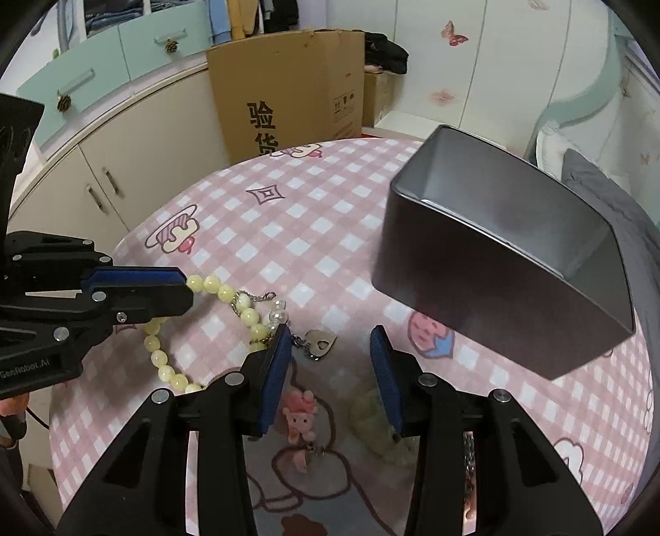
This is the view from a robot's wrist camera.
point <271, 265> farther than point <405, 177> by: 5 cm
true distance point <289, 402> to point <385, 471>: 6 cm
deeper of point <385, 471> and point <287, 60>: point <287, 60>
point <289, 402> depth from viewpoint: 10 cm
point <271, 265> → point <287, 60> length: 65 cm
